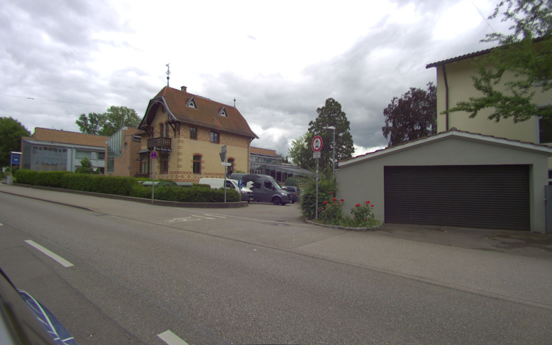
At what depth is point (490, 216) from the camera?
9286 millimetres

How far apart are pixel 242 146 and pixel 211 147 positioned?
520cm

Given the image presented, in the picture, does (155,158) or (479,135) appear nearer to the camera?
(479,135)

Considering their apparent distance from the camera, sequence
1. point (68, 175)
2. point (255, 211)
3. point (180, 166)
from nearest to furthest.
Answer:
point (255, 211) < point (68, 175) < point (180, 166)

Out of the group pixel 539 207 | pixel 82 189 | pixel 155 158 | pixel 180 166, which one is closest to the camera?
pixel 539 207

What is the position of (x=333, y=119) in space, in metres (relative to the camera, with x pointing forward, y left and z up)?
(67.31, -14.60, 11.87)

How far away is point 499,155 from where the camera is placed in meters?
9.03

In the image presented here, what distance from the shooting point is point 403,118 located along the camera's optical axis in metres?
50.2

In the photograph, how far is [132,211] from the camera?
11013 mm

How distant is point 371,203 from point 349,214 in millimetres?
753

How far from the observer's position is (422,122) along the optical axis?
49225 mm

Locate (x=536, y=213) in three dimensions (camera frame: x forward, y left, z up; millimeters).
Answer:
(8707, -8026, -1226)

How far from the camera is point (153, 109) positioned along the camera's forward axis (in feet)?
105

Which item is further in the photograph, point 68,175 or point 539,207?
point 68,175

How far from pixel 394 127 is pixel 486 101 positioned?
122ft

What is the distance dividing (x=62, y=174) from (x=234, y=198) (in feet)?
58.1

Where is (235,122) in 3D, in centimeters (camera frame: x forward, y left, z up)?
(3721, 468, 624)

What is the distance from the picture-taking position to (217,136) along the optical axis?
110ft

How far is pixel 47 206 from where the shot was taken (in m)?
11.1

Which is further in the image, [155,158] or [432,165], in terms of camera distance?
[155,158]

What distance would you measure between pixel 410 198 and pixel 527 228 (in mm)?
3272

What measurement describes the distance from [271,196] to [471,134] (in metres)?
17.0

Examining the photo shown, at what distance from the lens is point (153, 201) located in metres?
14.4
